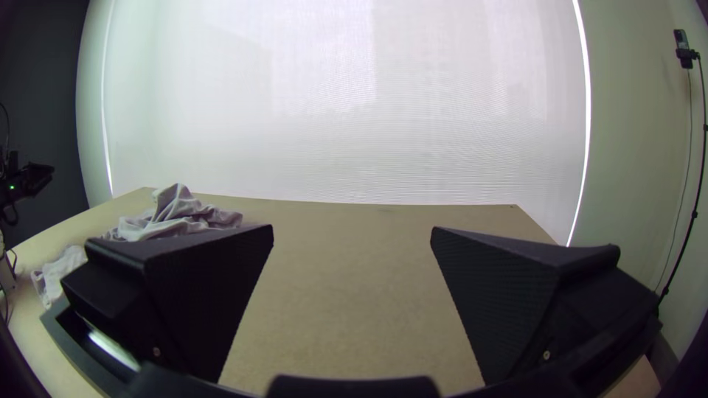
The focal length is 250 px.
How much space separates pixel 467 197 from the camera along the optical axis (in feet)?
1.873

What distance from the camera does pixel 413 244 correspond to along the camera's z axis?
0.387 metres

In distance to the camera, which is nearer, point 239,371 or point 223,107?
point 239,371

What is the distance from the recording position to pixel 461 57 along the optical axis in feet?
1.678

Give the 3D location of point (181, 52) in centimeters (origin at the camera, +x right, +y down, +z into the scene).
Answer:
(-55.1, -37.3, 61.6)

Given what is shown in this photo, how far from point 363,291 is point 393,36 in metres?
0.524

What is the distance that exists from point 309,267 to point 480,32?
616 millimetres

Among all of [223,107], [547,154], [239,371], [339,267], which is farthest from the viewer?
[223,107]

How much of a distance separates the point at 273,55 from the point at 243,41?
0.112 m

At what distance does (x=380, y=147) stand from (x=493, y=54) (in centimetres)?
36.6

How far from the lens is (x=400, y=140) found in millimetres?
573

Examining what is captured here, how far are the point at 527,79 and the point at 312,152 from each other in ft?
1.888

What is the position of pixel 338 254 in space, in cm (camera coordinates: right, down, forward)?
(-2.2, 13.1, 36.9)

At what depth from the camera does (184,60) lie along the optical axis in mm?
621

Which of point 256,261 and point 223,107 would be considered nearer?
point 256,261

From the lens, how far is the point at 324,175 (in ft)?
2.022

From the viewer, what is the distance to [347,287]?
28.9cm

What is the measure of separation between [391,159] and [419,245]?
0.818 feet

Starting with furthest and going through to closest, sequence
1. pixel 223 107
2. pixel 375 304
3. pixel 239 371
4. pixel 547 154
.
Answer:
pixel 223 107 → pixel 547 154 → pixel 375 304 → pixel 239 371

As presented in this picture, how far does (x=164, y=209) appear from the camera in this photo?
0.370 meters

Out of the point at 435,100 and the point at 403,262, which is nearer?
the point at 403,262

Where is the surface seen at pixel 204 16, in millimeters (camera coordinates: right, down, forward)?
(-459, -471, 581)

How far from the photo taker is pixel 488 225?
1.379ft
